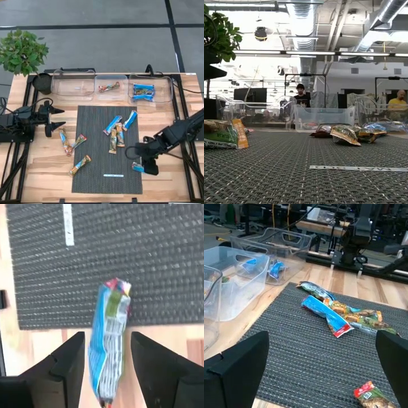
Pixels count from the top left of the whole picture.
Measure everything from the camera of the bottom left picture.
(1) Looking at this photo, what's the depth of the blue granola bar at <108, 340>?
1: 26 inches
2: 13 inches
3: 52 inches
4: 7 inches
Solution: 4
